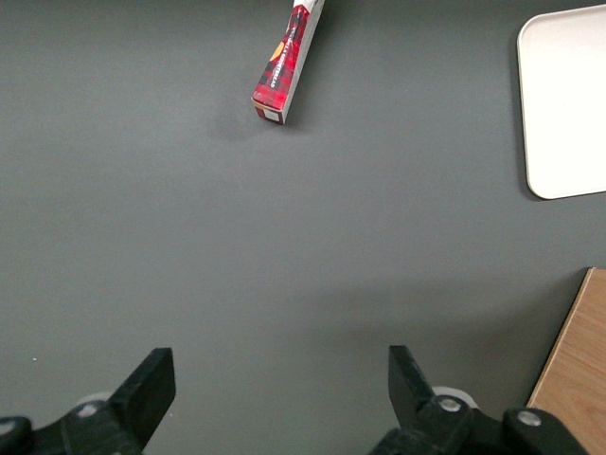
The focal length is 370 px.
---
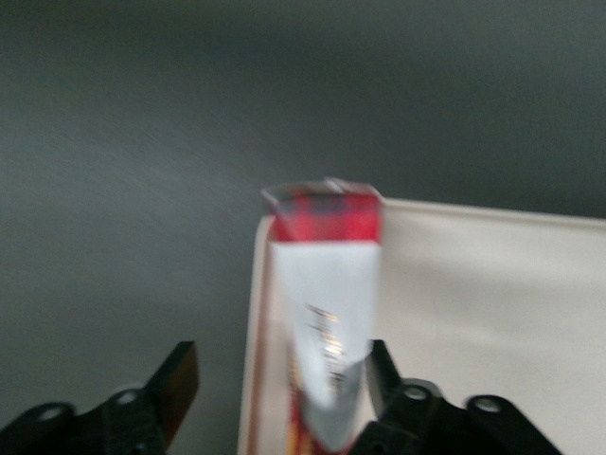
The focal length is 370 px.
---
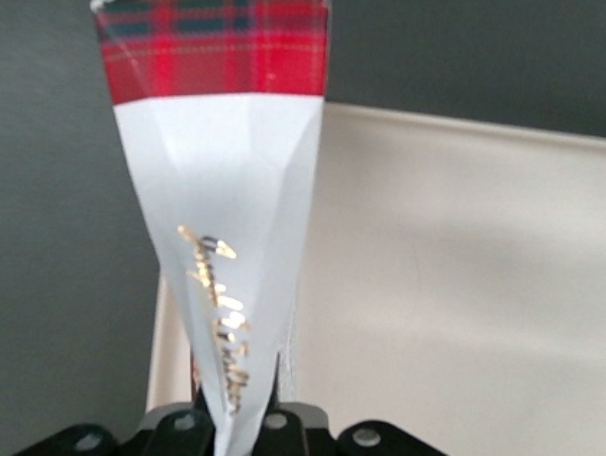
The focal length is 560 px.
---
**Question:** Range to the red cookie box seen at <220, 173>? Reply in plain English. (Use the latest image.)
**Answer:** As far as I can tell, the red cookie box seen at <220, 173> is 10.1 centimetres from the camera.

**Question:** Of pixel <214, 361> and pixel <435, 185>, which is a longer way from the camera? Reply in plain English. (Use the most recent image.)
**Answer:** Given pixel <214, 361> and pixel <435, 185>, the farther one from the lens is pixel <435, 185>.

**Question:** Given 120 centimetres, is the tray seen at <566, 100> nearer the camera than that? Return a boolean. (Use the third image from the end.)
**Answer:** true

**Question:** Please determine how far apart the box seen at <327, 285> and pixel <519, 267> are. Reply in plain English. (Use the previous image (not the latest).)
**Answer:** Measured point to point, the box seen at <327, 285> and pixel <519, 267> are 16.4 centimetres apart.

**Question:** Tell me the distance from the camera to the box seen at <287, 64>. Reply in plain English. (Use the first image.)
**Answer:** From the lens, the box seen at <287, 64> is about 44.1 centimetres away.

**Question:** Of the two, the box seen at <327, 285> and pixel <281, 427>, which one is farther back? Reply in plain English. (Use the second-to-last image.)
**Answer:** Between the box seen at <327, 285> and pixel <281, 427>, the object deeper in the scene is pixel <281, 427>.

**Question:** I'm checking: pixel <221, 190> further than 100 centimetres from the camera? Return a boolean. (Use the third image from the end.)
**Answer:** false

